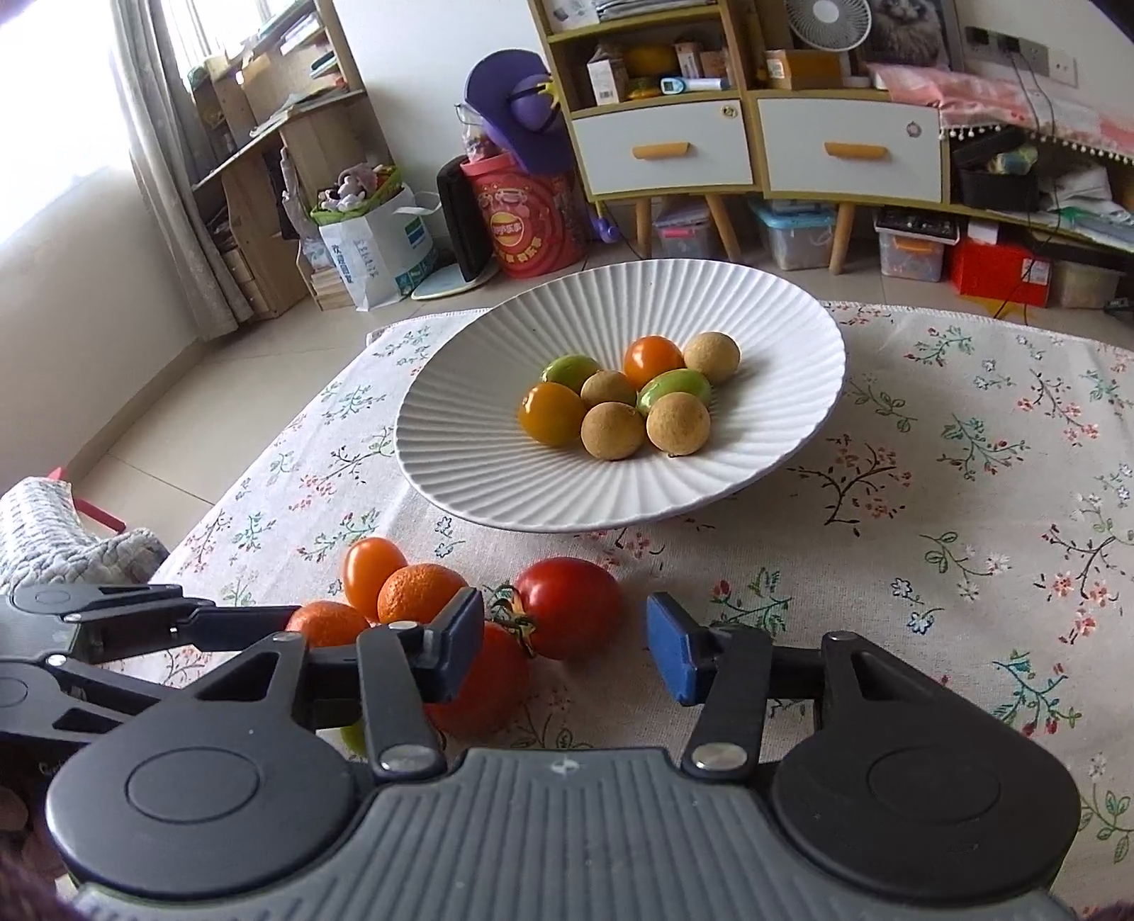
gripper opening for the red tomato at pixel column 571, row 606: 3.2 cm
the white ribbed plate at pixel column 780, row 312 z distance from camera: 23.5 cm
